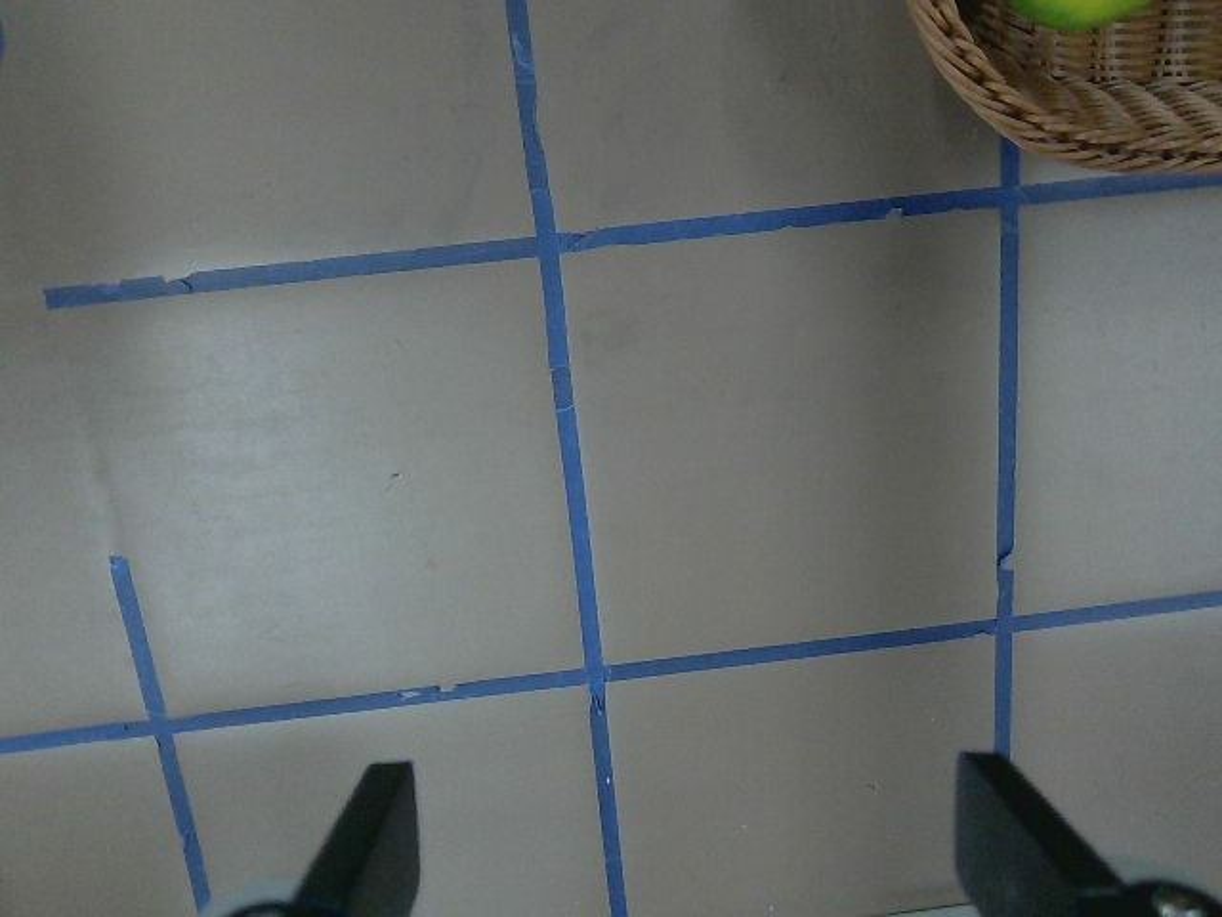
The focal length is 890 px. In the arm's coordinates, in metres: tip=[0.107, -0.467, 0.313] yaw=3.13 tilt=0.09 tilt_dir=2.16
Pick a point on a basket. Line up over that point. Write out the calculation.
Basket: pixel (1121, 96)
Going straight down, the gripper lands at: (608, 459)
Error right in the picture ≈ 0.246 m
Error up in the picture ≈ 0.172 m
Picture right, in the arm's axes = (cos(yaw), sin(yaw)) = (cos(3.13), sin(3.13)) = (-1.000, 0.012)
Picture up, in the arm's axes = (-sin(yaw), cos(yaw)) = (-0.012, -1.000)
Move = error right · picture right + error up · picture up = 0.246 · (-1.000, 0.012) + 0.172 · (-0.012, -1.000) = (-0.248, -0.169) m
Target = tip + move = (0.107, -0.467) + (-0.248, -0.169) = (-0.141, -0.636) m
Length of the move = √((-0.248)² + (-0.169)²) = 0.300 m
Lined up already (within 0.02 m)? 0.300 ≥ 0.02, so no
